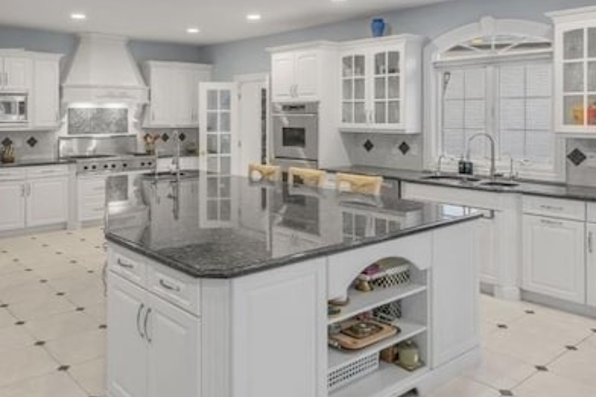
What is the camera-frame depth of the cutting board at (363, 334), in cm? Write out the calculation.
Opposite edges: (328, 341), (397, 326)
Actual size across the view: about 36.6 cm
Size in the image = sqrt((397 - 328)^2 + (341 - 326)^2) = 71 px
Focal length: about 540 px
Depth = focal length * actual size / size in the image = 540 * 36.6 / 71 = 278.4 cm
